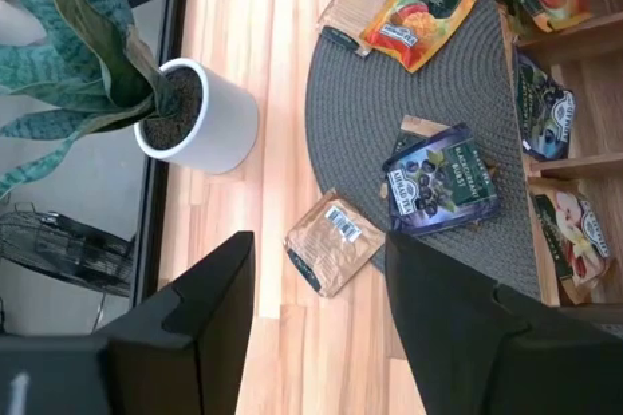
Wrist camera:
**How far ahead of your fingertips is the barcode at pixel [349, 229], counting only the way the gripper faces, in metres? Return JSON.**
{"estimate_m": 0.207}

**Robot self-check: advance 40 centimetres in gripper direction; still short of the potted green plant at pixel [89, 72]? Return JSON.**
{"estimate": false}

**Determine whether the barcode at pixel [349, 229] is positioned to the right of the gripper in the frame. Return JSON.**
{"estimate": true}

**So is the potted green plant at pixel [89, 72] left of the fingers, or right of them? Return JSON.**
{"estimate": "left"}

